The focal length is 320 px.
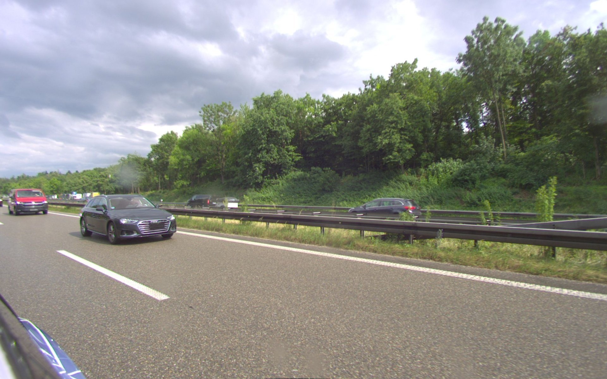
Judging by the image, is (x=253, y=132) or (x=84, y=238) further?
(x=253, y=132)

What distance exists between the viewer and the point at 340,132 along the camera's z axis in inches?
1945

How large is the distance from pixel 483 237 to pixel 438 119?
50375 mm

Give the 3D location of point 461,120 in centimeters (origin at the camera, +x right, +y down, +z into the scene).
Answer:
(2477, -1007, 4795)

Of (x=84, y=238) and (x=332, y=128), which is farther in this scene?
(x=332, y=128)

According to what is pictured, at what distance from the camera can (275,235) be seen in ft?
32.1

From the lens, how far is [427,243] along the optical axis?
7.59 m

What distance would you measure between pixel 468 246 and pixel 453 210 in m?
9.12

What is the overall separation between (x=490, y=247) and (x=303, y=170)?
46999 millimetres

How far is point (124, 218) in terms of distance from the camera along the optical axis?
1010 cm

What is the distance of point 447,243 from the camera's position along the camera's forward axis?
7.78 m

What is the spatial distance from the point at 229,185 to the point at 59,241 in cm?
4862

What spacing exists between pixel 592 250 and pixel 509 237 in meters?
1.32

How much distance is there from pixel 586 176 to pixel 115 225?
34.1 metres

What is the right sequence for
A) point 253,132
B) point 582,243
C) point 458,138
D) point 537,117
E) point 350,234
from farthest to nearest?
point 253,132
point 458,138
point 537,117
point 350,234
point 582,243

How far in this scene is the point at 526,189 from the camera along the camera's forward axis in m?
27.6

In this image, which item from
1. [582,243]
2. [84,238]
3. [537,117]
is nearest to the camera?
[582,243]

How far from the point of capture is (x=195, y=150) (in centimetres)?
6383

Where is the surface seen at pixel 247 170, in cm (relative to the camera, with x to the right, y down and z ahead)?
(-830, -290, 5094)

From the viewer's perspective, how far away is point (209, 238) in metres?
10.3

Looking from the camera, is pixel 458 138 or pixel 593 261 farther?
pixel 458 138

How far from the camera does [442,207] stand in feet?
52.2

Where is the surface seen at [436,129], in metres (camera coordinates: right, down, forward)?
(19.10, -7.92, 43.79)
